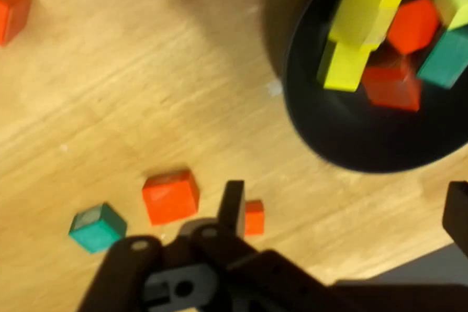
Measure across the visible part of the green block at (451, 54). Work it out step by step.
Real size ≈ 2.8 cm
Endpoints: (436, 43), (467, 65)
Size in the image = sqrt((467 - 436)^2 + (65 - 43)^2) = 38 px
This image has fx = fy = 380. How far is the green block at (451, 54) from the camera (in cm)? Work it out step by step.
Depth = focal length * real size / size in the image = 380 * 2.8 / 38 = 28.0 cm
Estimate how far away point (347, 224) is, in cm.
42.1
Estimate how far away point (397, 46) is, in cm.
27.1
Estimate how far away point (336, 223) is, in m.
0.417
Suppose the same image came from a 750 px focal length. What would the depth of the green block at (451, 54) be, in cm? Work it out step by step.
Depth = focal length * real size / size in the image = 750 * 2.8 / 38 = 55.3 cm
